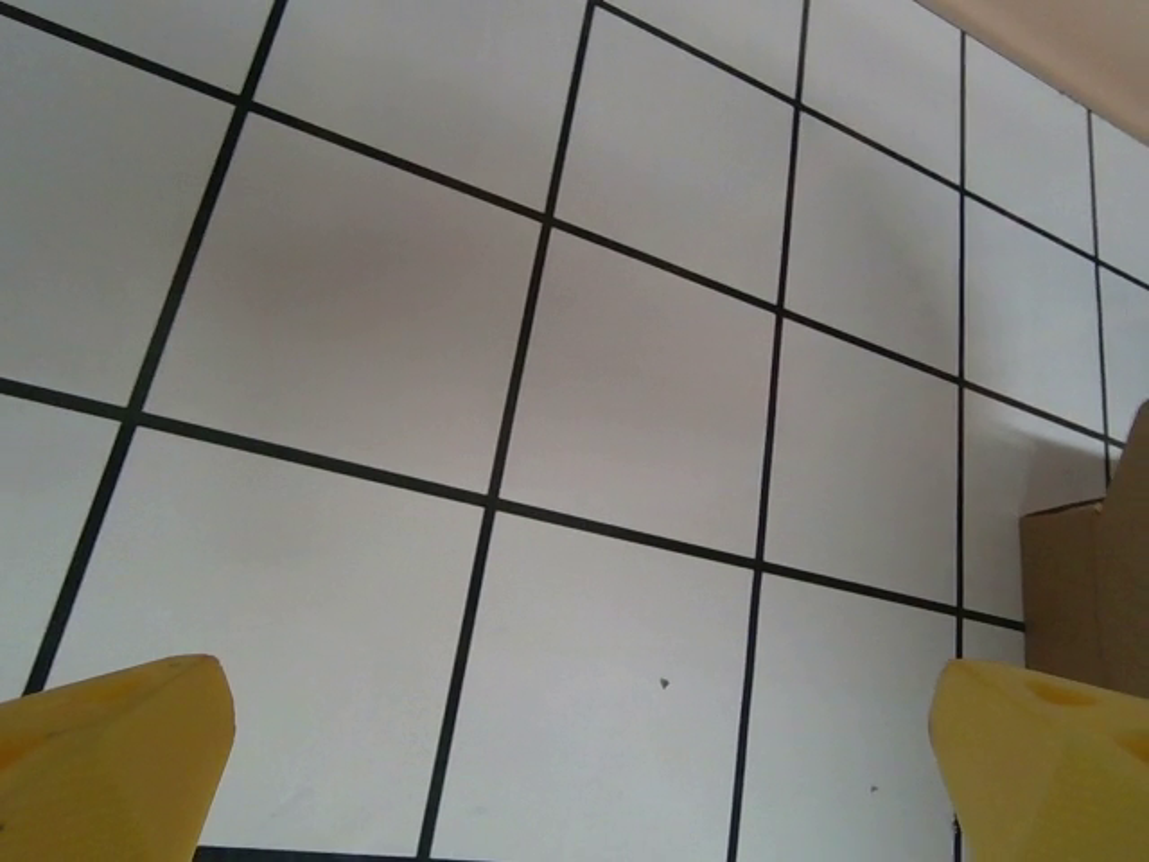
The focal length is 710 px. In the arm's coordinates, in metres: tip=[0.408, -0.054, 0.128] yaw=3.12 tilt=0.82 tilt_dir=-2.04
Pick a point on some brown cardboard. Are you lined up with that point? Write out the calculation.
Brown cardboard: pixel (1083, 552)
Where the gripper would land if it went straight down: (402, 655)
Offset right in the image: about 0.259 m
Offset up in the image: about 0.036 m
Image right, in the arm's axes = (cos(yaw), sin(yaw)) = (cos(3.12), sin(3.12)) = (-1.000, 0.022)
Image up, in the arm's axes = (-sin(yaw), cos(yaw)) = (-0.022, -1.000)
Move = offset right * image right + offset up * image up = 0.259 * (-1.000, 0.022) + 0.036 * (-0.022, -1.000) = (-0.260, -0.030) m
Goal = tip + move = (0.408, -0.054) + (-0.260, -0.030) = (0.148, -0.084) m
Distance to move = sqrt((-0.260)^2 + (-0.030)^2) = 0.262 m
Lined up (within 0.02 m)? 0.262 >= 0.02, so no
